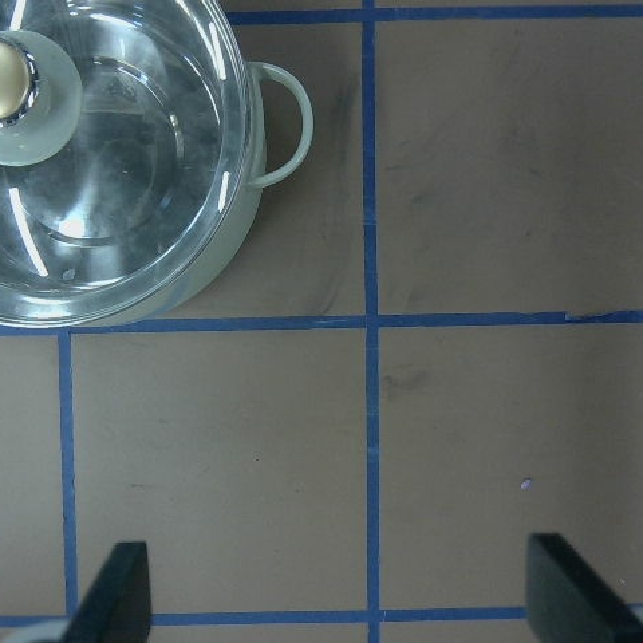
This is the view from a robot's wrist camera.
Can you tell me how I should move the hand, sideways, vertically and forward or back, to get to the pot at column 98, row 144?
A. left 14.3 cm, down 15.5 cm, forward 28.3 cm
B. right 14.3 cm, up 15.5 cm, forward 28.3 cm
C. right 14.3 cm, down 15.5 cm, forward 28.3 cm
D. left 14.3 cm, up 15.5 cm, forward 28.3 cm
D.
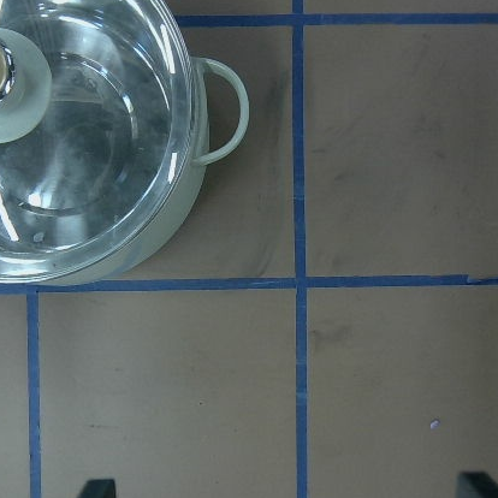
Can you tell me how I should move the hand, sideways, vertically and forward or back, to get to the pot at column 30, row 125?
A. left 13.9 cm, down 13.6 cm, forward 18.9 cm
B. right 13.9 cm, down 13.6 cm, forward 18.9 cm
C. left 13.9 cm, up 13.6 cm, forward 18.9 cm
D. right 13.9 cm, up 13.6 cm, forward 18.9 cm
C.
